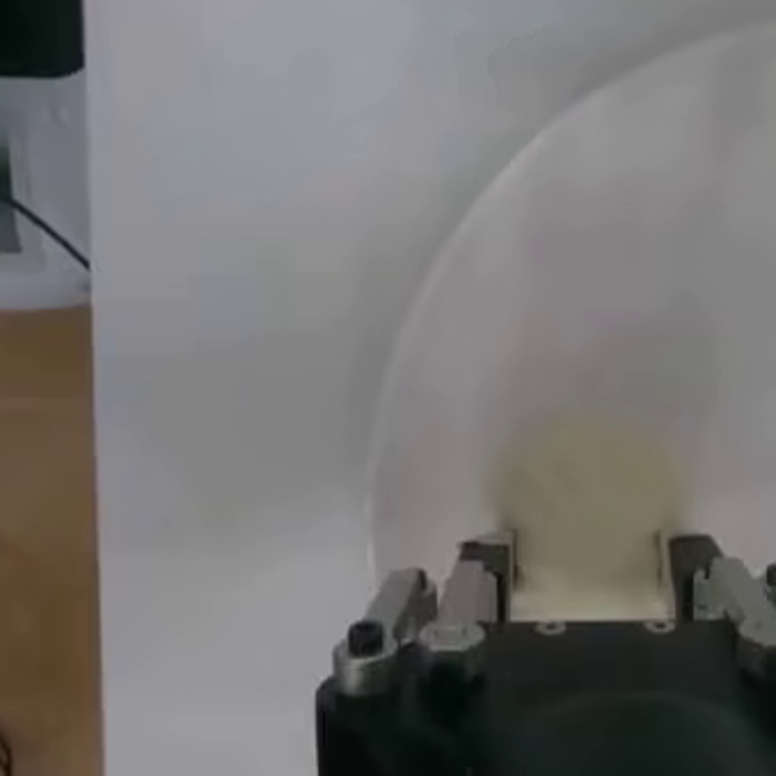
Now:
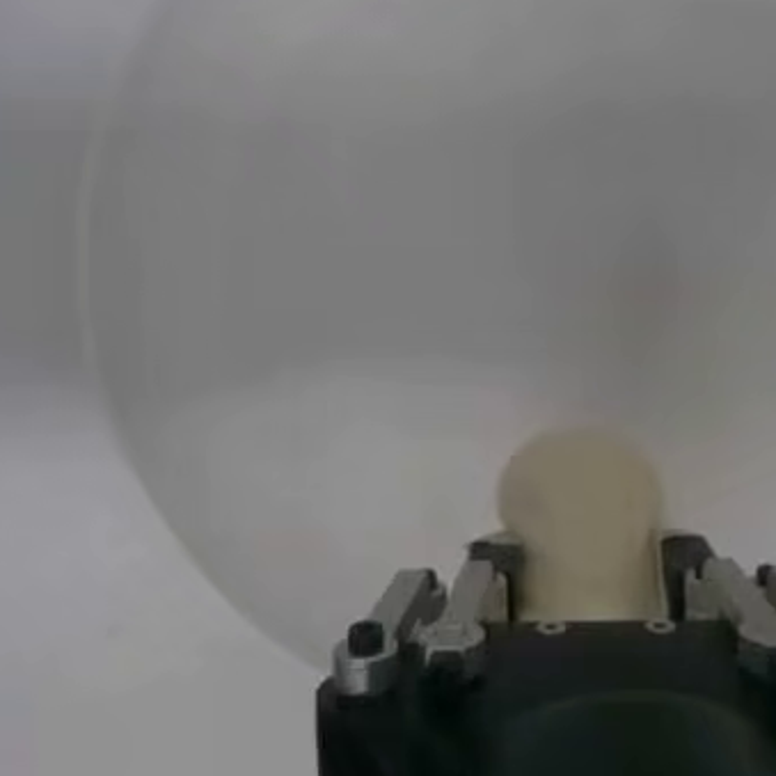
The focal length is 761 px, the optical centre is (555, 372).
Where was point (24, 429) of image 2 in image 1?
[286, 631]
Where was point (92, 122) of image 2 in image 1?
[379, 336]
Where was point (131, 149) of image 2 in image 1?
[419, 369]
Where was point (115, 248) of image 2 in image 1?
[394, 462]
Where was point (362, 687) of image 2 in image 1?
on the gripper
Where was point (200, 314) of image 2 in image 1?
[466, 528]
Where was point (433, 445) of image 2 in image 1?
hidden
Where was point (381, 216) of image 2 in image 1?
[649, 435]
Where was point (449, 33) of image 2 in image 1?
[730, 256]
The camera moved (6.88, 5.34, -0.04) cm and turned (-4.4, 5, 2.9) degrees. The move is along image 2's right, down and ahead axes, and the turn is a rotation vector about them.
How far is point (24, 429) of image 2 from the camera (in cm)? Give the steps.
In image 1: (286, 631)
Lens distortion: small
With the camera's turn undone = (286, 631) rotated by (4.4, -5, -2.9) degrees = (229, 590)
Shift in x = 229 - 24 = 205 px
Pixels from centre = 229 - 555 = -326 px
Depth = (focal length * move right - pixels from centre * move ahead) / shift = (761 * 6.88 - (-326) * (-0.04)) / 205 = (5235.68 - 13.04) / 205 = 5222.64 / 205 = 25.5 cm
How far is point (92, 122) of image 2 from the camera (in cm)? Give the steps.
In image 1: (379, 336)
Lens distortion: small
With the camera's turn undone = (379, 336) rotated by (4.4, -5, -2.9) degrees = (303, 286)
Shift in x = 303 - 92 = 211 px
Pixels from centre = 303 - 555 = -252 px
Depth = (focal length * move right - pixels from centre * move ahead) / shift = (761 * 6.88 - (-252) * (-0.04)) / 211 = (5235.68 - 10.08) / 211 = 5225.6 / 211 = 24.8 cm
